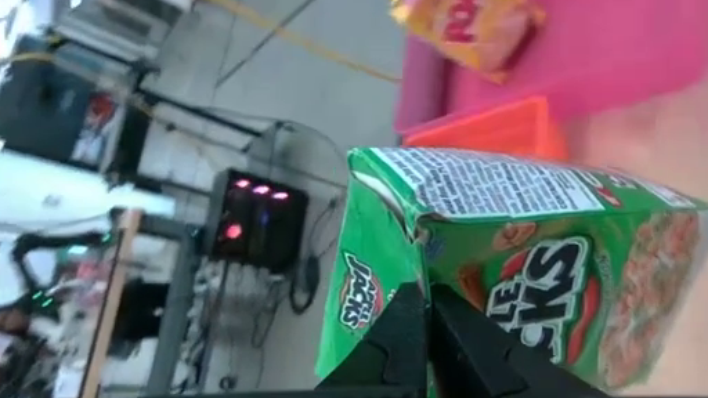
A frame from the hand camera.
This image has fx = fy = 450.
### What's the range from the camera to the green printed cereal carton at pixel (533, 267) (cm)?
I'd estimate 10.4 cm.

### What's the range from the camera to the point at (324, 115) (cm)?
I'd estimate 272.3 cm.

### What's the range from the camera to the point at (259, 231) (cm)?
I'd estimate 244.8 cm.

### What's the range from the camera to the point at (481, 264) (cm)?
I'd estimate 9.8 cm.

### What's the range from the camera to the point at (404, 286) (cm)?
I'd estimate 10.2 cm.

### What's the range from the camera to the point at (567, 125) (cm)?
I'd estimate 35.4 cm.

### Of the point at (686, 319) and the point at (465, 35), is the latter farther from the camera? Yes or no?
yes

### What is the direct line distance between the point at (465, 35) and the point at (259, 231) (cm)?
Just about 217.0 cm.

